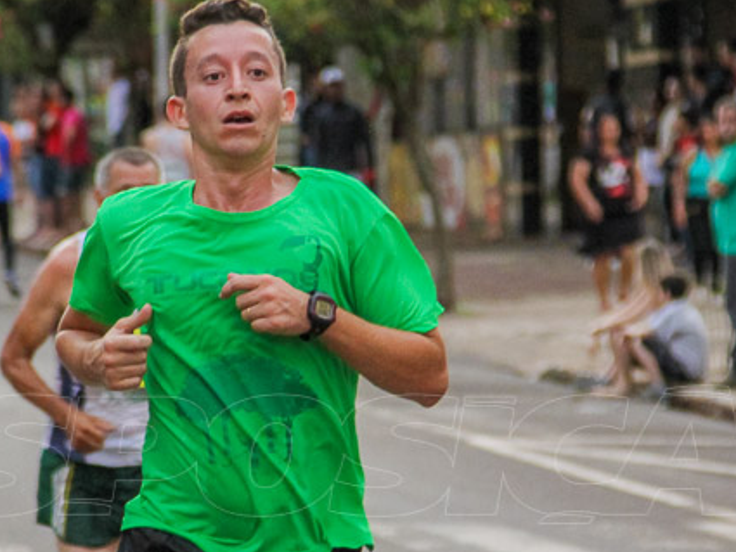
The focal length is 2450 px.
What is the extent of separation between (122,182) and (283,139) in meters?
32.3

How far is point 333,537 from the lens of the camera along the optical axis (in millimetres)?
4914

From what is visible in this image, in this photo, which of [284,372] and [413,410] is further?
[413,410]

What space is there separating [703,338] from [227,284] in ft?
42.8

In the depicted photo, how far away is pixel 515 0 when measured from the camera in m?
25.3

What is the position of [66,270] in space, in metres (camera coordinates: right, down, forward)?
(-0.95, -0.02, 7.73)

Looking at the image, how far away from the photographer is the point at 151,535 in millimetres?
4933

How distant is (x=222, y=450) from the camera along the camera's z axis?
15.9 ft

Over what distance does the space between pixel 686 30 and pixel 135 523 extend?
25.6 meters

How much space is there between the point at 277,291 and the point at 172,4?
1027 inches

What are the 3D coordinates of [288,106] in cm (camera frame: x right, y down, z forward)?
(-17, -35, 509)

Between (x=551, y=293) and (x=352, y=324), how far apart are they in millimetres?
21451

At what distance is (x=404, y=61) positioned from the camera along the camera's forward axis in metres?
24.0

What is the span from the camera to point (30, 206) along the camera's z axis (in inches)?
1598

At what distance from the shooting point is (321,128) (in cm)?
2830

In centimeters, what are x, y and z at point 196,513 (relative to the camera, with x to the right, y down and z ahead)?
(-34, 48, 489)

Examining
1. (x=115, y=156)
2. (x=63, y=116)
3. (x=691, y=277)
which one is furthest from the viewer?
(x=63, y=116)

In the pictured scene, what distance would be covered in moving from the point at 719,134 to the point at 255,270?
16.8m

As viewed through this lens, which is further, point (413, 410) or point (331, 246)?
point (413, 410)

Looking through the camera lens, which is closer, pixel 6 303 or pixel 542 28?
pixel 6 303

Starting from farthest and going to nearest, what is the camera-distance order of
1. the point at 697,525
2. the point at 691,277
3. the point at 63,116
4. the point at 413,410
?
1. the point at 63,116
2. the point at 691,277
3. the point at 413,410
4. the point at 697,525

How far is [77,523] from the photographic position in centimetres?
783

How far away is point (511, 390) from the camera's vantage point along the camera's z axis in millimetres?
18878
